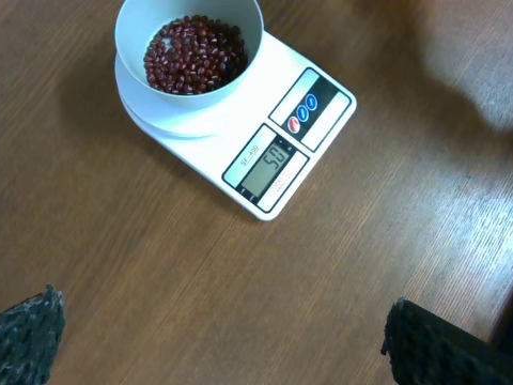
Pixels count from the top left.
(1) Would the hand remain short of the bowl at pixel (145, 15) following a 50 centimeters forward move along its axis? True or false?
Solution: False
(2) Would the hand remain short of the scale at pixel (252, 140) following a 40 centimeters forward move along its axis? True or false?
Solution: False
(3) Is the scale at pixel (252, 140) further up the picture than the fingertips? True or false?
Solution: True.
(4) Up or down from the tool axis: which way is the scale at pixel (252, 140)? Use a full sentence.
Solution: In the end effector's frame, pointing straight at the scale at pixel (252, 140) requires the gripper to move down.
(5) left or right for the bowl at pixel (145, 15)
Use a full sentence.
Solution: To bring the tool in line with the bowl at pixel (145, 15), nudge it left.
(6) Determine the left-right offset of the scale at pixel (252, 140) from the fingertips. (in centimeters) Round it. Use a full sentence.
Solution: The left-right offset of the scale at pixel (252, 140) with respect to the end effector is 2 centimeters right.
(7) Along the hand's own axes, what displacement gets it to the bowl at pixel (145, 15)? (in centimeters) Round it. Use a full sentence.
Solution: The TCP reaches the bowl at pixel (145, 15) after a tool-frame translation of 7 centimeters left, 8 centimeters up and 27 centimeters forward.
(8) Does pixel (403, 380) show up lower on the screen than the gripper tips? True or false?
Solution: True.
